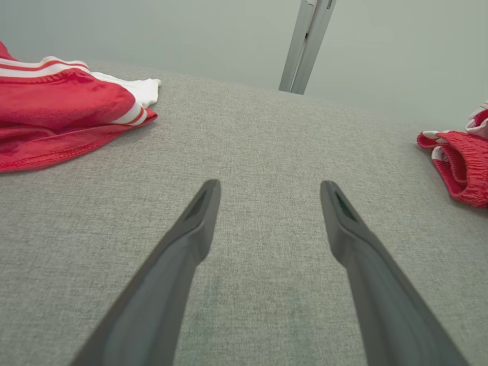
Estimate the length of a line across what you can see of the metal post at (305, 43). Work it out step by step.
Real size ≈ 7.8 cm
Edges: (291, 40), (320, 48)
Size in the image = sqrt((320 - 291)^2 + (48 - 40)^2) = 30 px
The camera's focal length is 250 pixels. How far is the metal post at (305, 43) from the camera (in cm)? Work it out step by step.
Depth = focal length * real size / size in the image = 250 * 7.8 / 30 = 65.0 cm
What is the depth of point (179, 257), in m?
0.07
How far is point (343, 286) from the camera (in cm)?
15.9
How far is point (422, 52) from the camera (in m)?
0.66
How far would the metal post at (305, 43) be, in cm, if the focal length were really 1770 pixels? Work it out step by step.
Depth = focal length * real size / size in the image = 1770 * 7.8 / 30 = 460.2 cm
